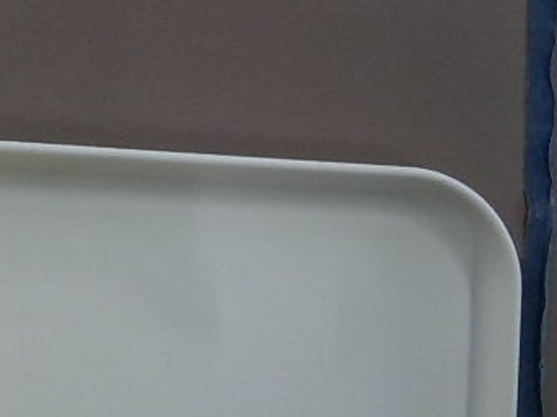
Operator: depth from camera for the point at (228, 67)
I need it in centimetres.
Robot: Around 23.7 centimetres.
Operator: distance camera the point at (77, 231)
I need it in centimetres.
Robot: Looks like 23.0 centimetres.
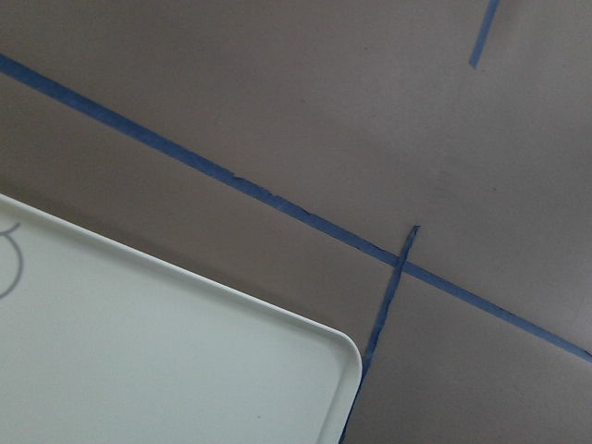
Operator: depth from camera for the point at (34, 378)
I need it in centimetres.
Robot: Around 26.0 centimetres.
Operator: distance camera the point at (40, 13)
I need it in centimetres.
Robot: Looks like 26.4 centimetres.
